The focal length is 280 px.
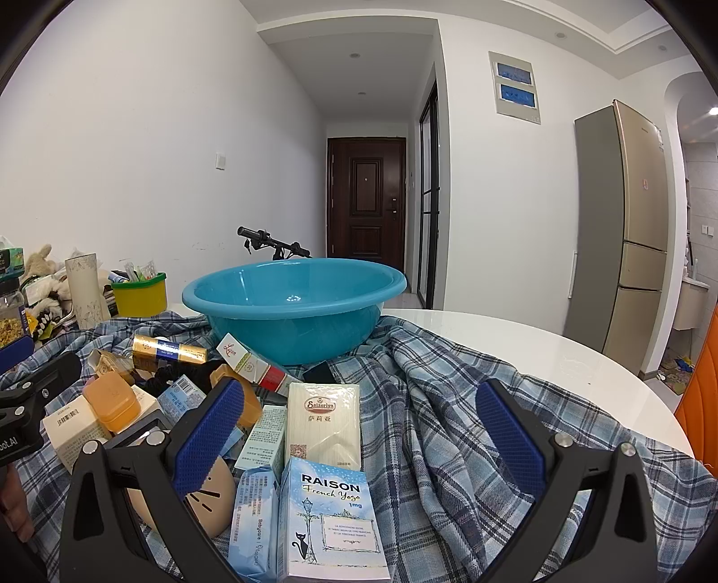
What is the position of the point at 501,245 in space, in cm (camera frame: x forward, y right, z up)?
(146.8, 85.6, 32.7)

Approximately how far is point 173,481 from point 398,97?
3614 mm

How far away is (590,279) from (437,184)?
61.68 inches

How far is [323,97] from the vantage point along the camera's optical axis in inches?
106.76

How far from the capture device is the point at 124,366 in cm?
21.1

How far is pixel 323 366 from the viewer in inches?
11.47

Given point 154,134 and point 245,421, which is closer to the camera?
point 245,421

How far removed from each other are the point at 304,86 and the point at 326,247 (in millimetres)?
2449

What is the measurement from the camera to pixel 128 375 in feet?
0.670

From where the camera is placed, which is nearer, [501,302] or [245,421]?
[245,421]

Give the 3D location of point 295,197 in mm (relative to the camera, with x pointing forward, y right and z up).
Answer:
(2597, -622, 1029)

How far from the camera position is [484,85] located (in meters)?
1.169

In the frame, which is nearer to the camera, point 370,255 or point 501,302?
point 501,302

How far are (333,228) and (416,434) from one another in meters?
4.158

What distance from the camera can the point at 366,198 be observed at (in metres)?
3.979

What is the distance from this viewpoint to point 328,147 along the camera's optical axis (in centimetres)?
378.2

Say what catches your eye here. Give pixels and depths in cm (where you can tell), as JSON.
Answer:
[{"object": "white Saizeriya pack", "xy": [324, 421], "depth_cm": 19.1}, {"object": "fridge", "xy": [623, 225]}, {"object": "Raison carton", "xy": [331, 519], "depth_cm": 11.8}, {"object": "white round table", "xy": [539, 354], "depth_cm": 37.5}]

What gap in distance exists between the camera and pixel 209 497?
0.416 ft
